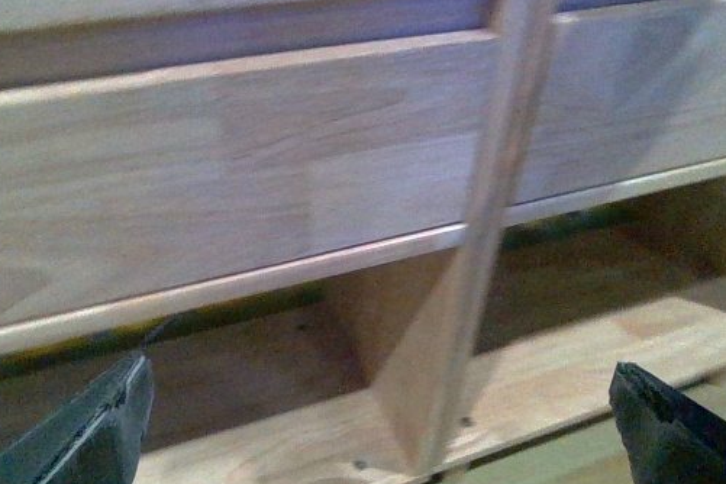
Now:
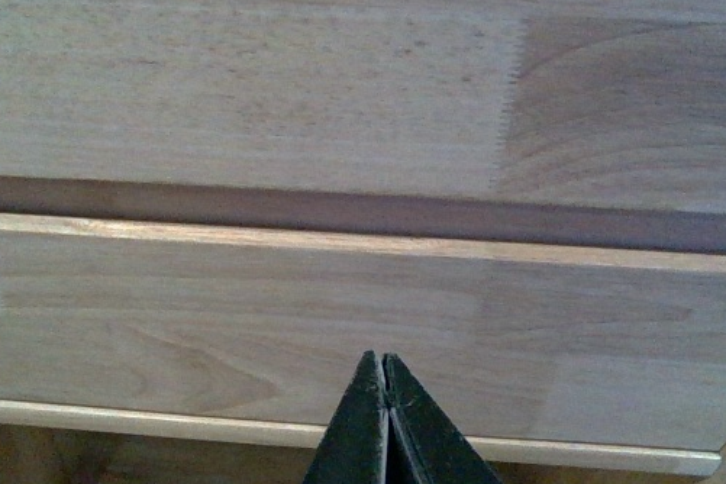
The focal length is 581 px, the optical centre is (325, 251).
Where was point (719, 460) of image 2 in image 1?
[465, 227]
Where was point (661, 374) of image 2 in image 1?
[399, 160]
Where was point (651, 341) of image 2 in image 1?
[382, 129]
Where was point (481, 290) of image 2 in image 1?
[218, 111]
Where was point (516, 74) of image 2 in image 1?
out of view
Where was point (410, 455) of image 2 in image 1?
on the gripper
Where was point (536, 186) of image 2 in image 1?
out of view
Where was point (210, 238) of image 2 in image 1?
out of view
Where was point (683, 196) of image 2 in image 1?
out of view
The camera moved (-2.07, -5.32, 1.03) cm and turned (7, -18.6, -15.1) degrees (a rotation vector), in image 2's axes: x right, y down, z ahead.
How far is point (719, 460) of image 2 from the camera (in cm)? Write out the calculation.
In image 1: (465, 227)
Lens distortion: small
Corrected for the turn = (465, 227) rotated by (-7, 18.6, 15.1) degrees = (681, 370)
Disparity in y = 370 - 460 = -90 px
Pixels from centre = 370 - 251 = 119 px
Depth = (focal length · move down - pixels from centre · move ahead) / disparity = (581 · (-5.32) - 119 · 1.03) / (-90) = (-3090.92 - 122.57) / (-90) = -3213.49 / (-90) = 35.7 cm
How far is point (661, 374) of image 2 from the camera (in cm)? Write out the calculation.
In image 1: (399, 160)
Lens distortion: small
Corrected for the turn = (399, 160) rotated by (-7, 18.6, 15.1) degrees = (617, 277)
Disparity in y = 277 - 374 = -97 px
Pixels from centre = 277 - 251 = 26 px
Depth = (focal length · move down - pixels from centre · move ahead) / disparity = (581 · (-5.32) - 26 · 1.03) / (-97) = (-3090.92 - 26.78) / (-97) = -3117.7 / (-97) = 32.1 cm
